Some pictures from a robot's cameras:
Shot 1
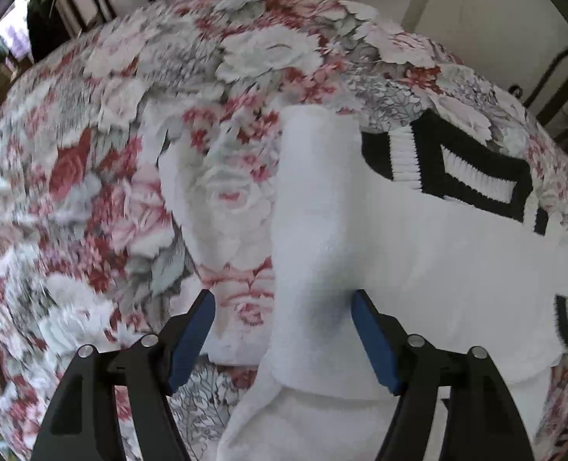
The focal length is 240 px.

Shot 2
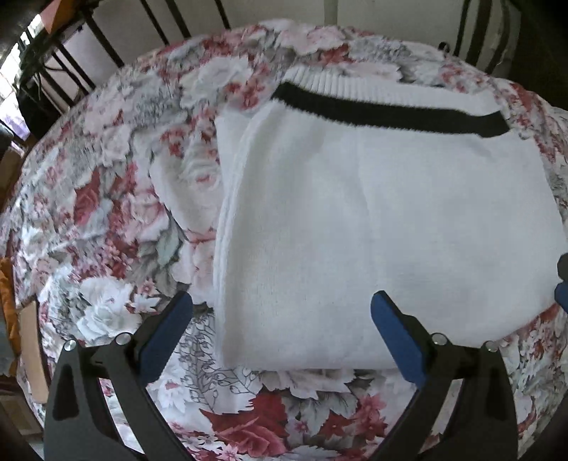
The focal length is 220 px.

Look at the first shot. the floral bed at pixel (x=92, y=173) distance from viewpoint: 6 inches
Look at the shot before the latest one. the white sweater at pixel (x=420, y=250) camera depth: 5 inches
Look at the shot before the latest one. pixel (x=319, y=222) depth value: 5 inches
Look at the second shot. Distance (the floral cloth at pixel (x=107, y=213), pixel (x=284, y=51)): 12 inches
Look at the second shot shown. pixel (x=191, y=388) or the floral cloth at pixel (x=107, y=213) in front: pixel (x=191, y=388)
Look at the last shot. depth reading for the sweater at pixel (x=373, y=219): 6 inches
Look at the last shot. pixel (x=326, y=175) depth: 6 inches
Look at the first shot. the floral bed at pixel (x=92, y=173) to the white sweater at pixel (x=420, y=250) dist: 11 inches
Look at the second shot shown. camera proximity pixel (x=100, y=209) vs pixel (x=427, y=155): pixel (x=427, y=155)
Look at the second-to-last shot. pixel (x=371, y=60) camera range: 7 inches
